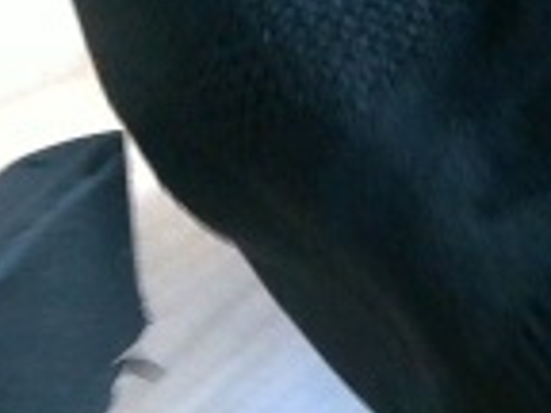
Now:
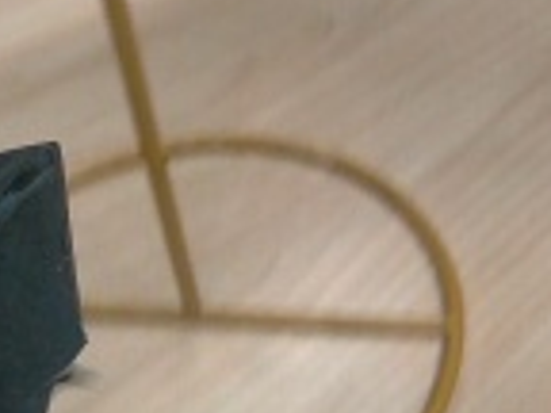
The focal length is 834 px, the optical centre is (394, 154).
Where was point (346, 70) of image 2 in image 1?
hidden
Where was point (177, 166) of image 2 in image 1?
out of view
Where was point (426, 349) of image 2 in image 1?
out of view
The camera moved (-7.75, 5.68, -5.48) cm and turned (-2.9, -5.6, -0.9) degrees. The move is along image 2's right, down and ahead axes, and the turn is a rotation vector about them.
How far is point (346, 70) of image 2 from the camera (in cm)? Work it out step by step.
Same point in image 1: hidden, so can't triangulate
Depth by eye ≈ 34.2 cm
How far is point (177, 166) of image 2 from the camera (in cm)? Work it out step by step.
Same point in image 1: out of view, so can't triangulate
Depth by eye ≈ 29.8 cm
